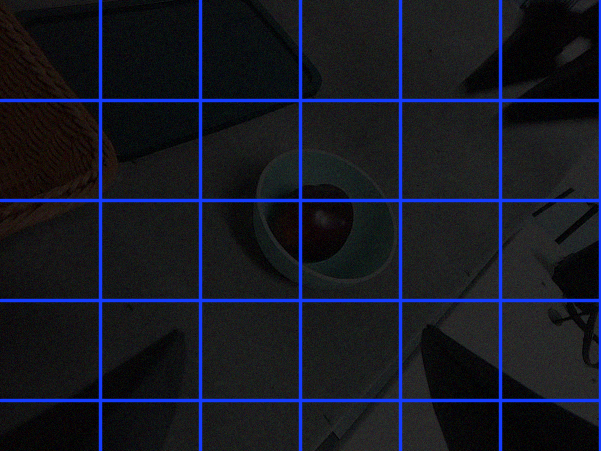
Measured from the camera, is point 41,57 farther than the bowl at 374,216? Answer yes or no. no
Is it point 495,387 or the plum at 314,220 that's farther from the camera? the plum at 314,220
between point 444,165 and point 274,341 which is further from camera point 444,165
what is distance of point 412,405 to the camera 14.1 inches
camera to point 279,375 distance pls 12.9 inches
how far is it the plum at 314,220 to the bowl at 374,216 2.7 inches
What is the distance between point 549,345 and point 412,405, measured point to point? 7.5 inches
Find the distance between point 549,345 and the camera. 17.9 inches
